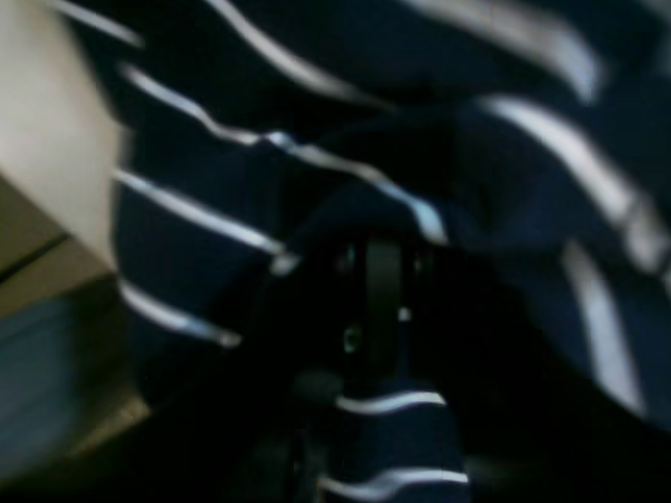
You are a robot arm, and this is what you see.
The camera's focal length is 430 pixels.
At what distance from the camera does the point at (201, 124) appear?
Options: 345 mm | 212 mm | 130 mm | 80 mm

130 mm

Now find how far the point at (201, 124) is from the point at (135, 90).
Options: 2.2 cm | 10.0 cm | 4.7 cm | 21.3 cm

2.2 cm

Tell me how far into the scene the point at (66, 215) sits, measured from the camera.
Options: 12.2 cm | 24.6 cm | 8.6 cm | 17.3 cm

17.3 cm

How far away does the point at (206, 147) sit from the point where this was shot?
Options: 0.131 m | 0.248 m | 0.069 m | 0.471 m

0.131 m

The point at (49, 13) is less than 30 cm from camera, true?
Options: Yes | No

Yes

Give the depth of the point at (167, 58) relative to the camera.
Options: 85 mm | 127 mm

127 mm

